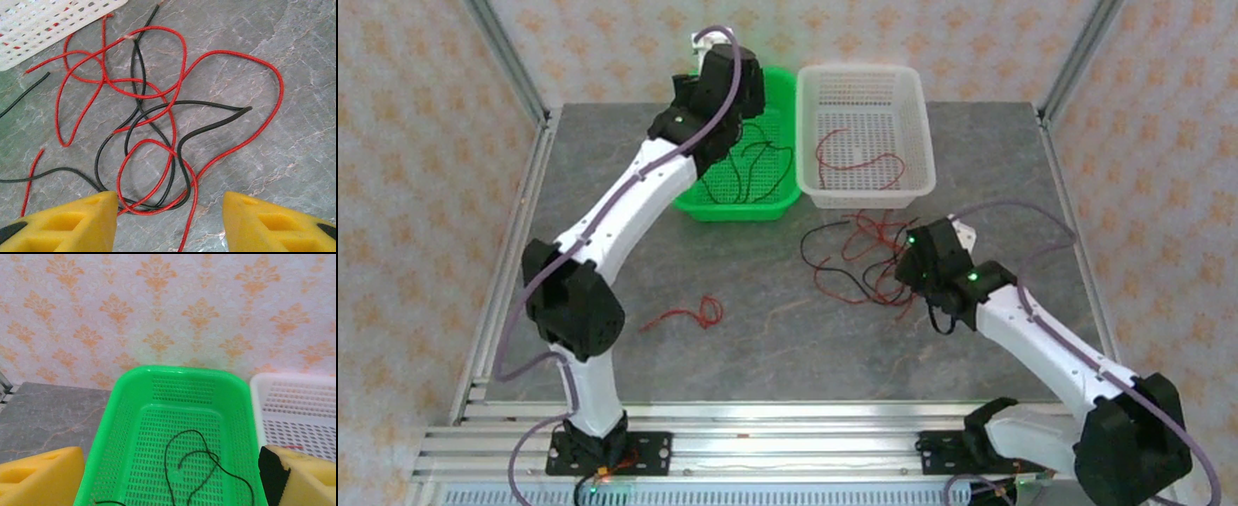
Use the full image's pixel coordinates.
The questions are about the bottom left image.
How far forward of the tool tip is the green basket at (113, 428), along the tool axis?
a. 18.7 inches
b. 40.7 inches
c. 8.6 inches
c

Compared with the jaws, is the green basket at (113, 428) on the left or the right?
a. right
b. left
b

